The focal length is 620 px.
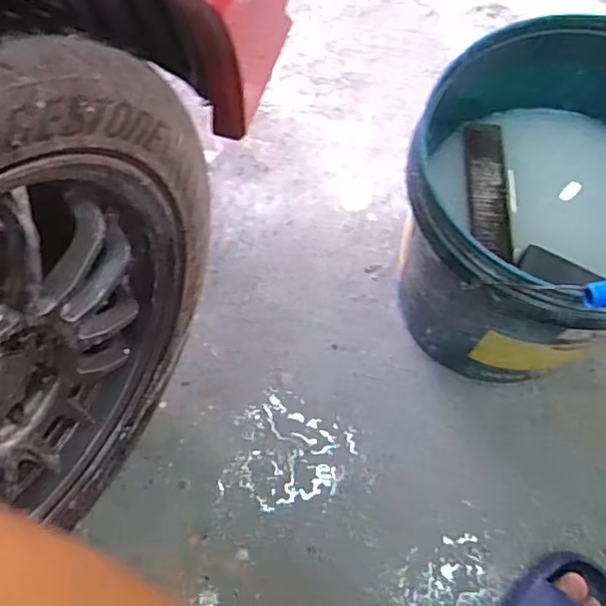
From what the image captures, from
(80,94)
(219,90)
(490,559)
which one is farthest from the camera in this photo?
(490,559)

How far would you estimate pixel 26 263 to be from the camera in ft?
1.492

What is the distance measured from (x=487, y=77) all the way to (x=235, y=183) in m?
0.396

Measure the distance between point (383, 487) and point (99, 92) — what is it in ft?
1.881

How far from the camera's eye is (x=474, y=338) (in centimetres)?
69.6

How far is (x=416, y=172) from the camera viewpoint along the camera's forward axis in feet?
1.997

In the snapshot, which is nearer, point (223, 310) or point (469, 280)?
point (469, 280)

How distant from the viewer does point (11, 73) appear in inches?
14.08

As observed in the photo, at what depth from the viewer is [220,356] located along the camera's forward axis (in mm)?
841

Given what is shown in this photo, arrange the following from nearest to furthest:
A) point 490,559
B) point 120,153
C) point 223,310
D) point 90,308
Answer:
1. point 120,153
2. point 90,308
3. point 490,559
4. point 223,310

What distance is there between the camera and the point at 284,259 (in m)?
0.906

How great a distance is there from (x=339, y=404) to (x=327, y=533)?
16.6 centimetres

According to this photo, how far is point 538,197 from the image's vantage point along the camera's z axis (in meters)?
0.697

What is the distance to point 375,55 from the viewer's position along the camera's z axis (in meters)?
1.071

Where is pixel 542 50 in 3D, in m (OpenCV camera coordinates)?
(0.243, -0.257, 0.683)

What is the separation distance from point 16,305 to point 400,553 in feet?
1.755

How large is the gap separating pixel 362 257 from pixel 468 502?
14.03 inches

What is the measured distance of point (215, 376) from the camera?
2.730 feet

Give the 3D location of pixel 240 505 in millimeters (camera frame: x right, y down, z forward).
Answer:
(-81, 258, 771)

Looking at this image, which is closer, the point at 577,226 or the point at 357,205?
the point at 577,226

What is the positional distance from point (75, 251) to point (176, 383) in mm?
345

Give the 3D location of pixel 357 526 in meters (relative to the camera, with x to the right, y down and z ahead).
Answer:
(0.064, 0.278, 0.763)

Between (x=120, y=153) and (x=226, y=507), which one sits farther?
(x=226, y=507)
